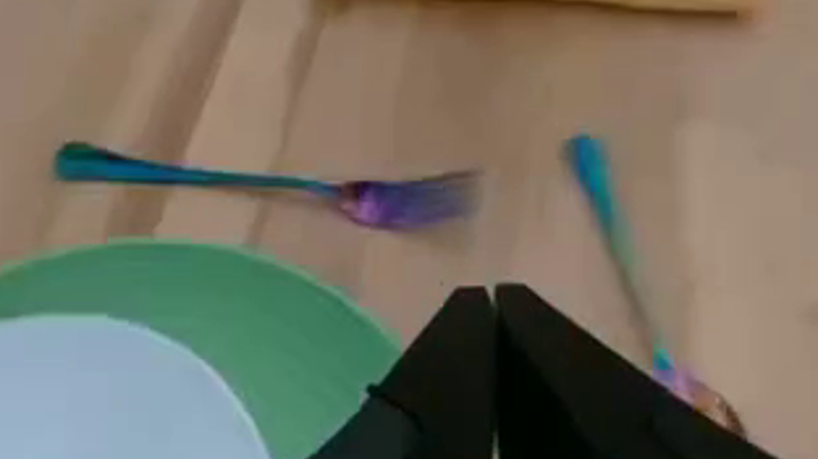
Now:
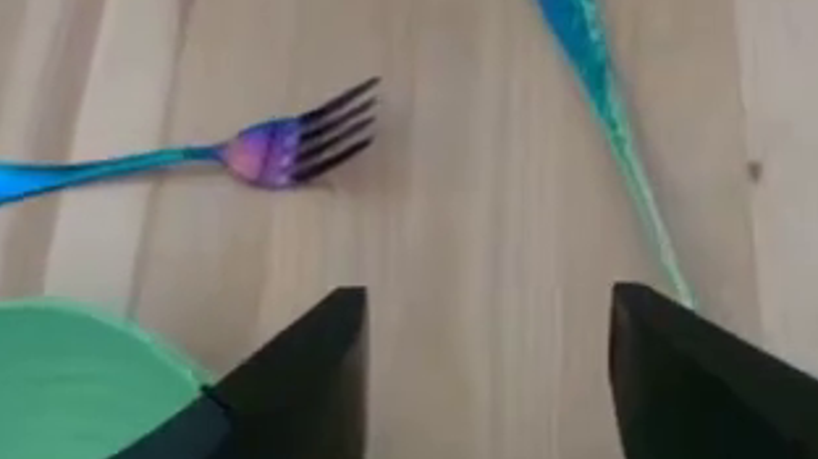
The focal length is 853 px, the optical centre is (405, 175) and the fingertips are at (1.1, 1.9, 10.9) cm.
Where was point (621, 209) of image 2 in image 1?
[618, 291]
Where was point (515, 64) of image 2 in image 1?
[550, 194]
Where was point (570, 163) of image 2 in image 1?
[587, 260]
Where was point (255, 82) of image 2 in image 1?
[359, 152]
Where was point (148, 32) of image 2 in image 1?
[262, 94]
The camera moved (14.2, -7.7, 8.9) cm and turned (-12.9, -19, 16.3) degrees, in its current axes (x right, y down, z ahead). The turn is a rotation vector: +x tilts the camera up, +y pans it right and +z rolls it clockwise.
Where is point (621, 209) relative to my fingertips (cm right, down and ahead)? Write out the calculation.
In image 1: (618, 291)
Lens distortion: small
With the camera's turn undone = (618, 291) rotated by (12.9, 19, -16.3) degrees = (958, -18)
Shift in x = 958 - 621 = 337 px
Pixels from centre = 958 - 405 = 553 px
Depth = (focal length × move right - pixels from centre × move ahead) / shift = (853 × 14.2 - 553 × 8.9) / 337 = (12112.6 - 4921.7) / 337 = 7190.9 / 337 = 21.3 cm
Right of the camera = (x - centre x) × depth / focal length = (621 - 405) × 21.3 / 853 = 5.4 cm
Down from the camera = (y - centre y) × depth / focal length = (209 - 175) × 21.3 / 853 = 0.8 cm
From the fingertips = (right, down, depth) - fingertips = (5.4, 0.8, 21.3) - (1.1, 1.9, 10.9) = (4.3, -1.1, 10.4) cm
Between the fingers? no
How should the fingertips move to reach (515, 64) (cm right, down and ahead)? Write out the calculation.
In image 1: (550, 194)
Lens distortion: small
With the camera's turn undone = (550, 194) rotated by (12.9, 19, -16.3) degrees = (847, -103)
Shift in x = 847 - 515 = 332 px
Pixels from centre = 847 - 405 = 442 px
Depth = (focal length × move right - pixels from centre × move ahead) / shift = (853 × 14.2 - 442 × 8.9) / 332 = (12112.6 - 3933.8) / 332 = 8178.8 / 332 = 24.6 cm
Right of the camera = (x - centre x) × depth / focal length = (515 - 405) × 24.6 / 853 = 3.2 cm
Down from the camera = (y - centre y) × depth / focal length = (64 - 175) × 24.6 / 853 = -3.2 cm
From the fingertips = (right, down, depth) - fingertips = (3.2, -3.2, 24.6) - (1.1, 1.9, 10.9) = (2.1, -5.1, 13.7) cm
Between the fingers? no
